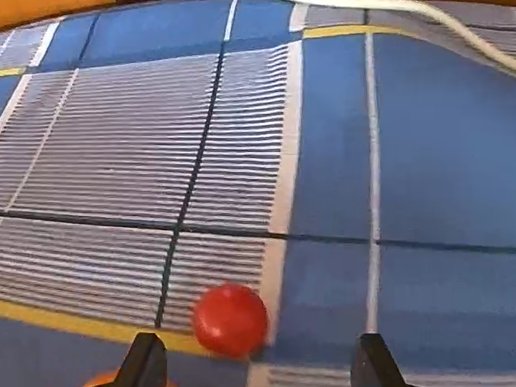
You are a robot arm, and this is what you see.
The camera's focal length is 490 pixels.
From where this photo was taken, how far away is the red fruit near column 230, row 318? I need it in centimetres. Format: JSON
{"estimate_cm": 15.2}

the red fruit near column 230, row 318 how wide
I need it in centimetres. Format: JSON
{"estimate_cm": 2.5}

